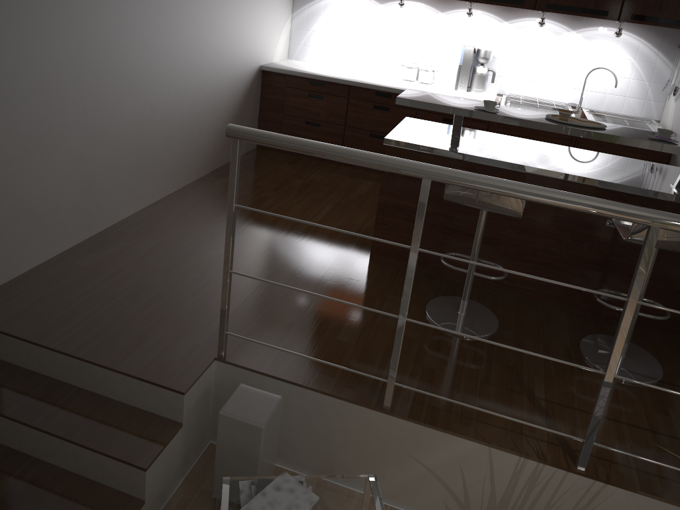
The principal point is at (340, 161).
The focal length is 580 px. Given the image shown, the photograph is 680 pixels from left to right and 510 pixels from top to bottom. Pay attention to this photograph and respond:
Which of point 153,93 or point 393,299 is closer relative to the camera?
point 393,299

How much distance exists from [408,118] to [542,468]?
2305 millimetres

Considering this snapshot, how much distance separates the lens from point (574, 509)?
2.22m

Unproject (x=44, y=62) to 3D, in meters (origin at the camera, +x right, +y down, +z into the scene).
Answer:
(-1.45, -0.49, 2.85)

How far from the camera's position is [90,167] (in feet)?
11.0

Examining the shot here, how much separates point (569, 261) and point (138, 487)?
7.90 ft

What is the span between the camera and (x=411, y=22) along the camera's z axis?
17.9 ft

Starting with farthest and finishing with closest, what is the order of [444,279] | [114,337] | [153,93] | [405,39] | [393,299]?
[405,39], [153,93], [444,279], [393,299], [114,337]

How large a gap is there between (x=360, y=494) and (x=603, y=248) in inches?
76.2

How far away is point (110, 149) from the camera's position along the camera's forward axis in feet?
11.4

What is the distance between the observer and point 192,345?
2606mm

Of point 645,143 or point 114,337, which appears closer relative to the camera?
point 114,337

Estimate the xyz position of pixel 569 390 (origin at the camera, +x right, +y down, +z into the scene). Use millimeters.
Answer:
(1038, 1032, 2630)

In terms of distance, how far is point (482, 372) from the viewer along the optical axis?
267 centimetres

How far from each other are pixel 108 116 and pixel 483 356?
245 cm

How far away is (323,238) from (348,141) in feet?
5.31

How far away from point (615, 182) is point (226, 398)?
2.24 meters

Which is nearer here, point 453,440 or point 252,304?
point 453,440

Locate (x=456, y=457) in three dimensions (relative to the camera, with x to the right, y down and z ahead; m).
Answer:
(0.46, 1.18, 2.32)

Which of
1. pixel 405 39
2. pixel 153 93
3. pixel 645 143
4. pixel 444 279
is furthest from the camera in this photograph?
pixel 405 39

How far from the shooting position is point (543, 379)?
2682 millimetres

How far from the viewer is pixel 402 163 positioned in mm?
2080

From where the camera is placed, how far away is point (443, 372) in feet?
8.67
